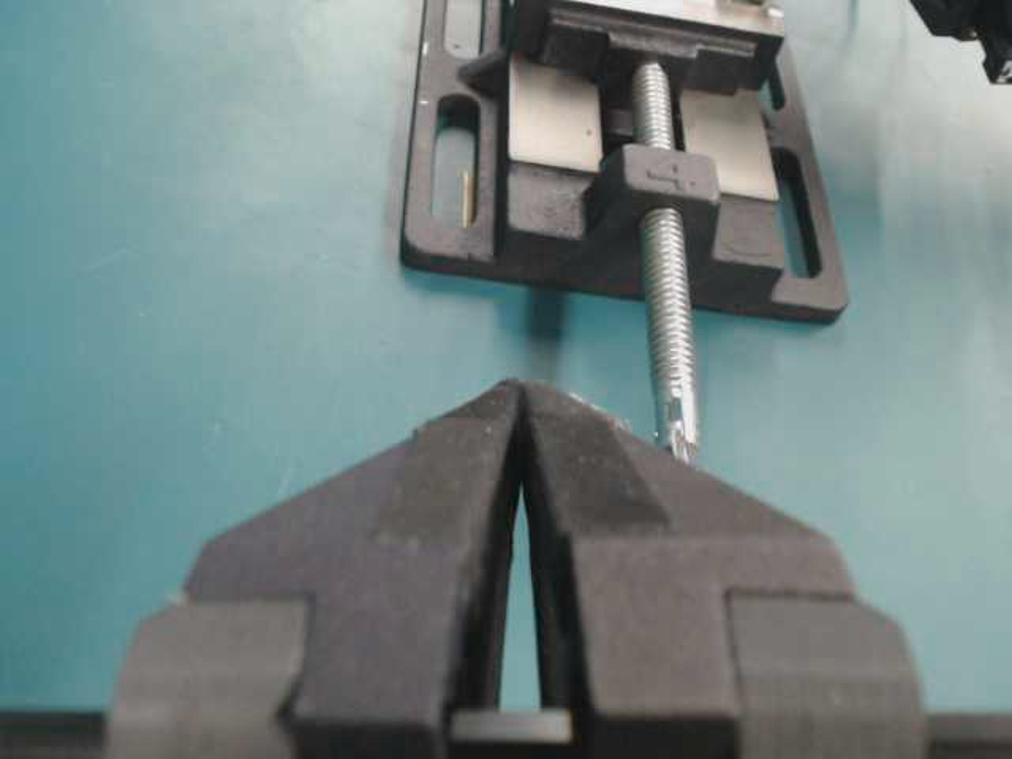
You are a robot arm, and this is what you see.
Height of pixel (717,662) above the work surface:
211 millimeters
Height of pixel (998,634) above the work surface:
0 millimeters
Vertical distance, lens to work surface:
266 millimeters
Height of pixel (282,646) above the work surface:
205 millimeters
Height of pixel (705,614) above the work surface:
210 millimeters
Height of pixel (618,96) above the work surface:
25 millimeters
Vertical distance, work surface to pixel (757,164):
30 millimeters
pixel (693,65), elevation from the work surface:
43 millimeters
